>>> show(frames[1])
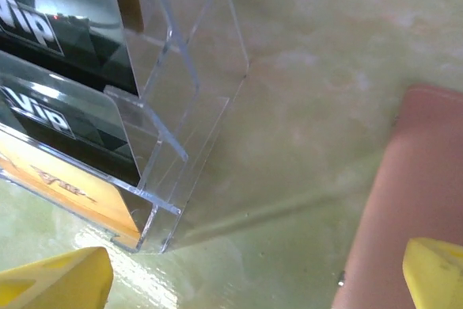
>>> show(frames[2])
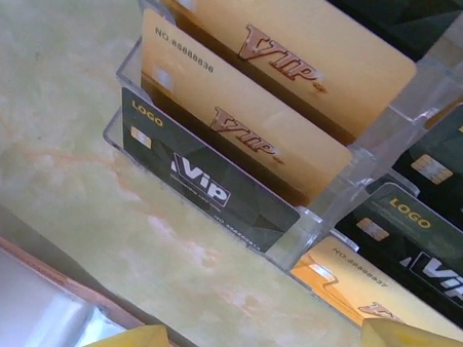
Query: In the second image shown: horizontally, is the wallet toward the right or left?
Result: Left.
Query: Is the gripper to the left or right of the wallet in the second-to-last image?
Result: Left.
